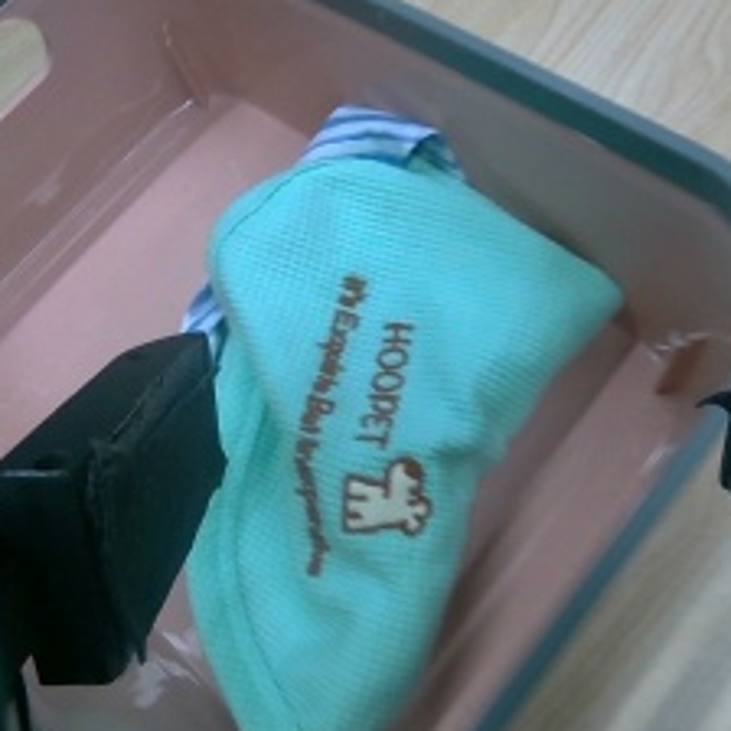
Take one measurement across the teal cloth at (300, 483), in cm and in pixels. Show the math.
Actual size ≈ 16.1 cm
Opposite edges: (209, 656), (462, 181)
Size in the image = √((462 − 209)² + (656 − 181)²) = 538 px
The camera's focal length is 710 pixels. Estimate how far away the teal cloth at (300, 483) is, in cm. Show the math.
Distance from the camera = focal length × actual size / size in the image = 710 × 16.1 / 538 = 21.2 cm
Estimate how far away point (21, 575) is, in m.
0.073
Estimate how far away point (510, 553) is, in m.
0.223
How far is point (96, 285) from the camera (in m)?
0.286
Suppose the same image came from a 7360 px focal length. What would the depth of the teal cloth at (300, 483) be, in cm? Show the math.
Distance from the camera = focal length × actual size / size in the image = 7360 × 16.1 / 538 = 220.3 cm
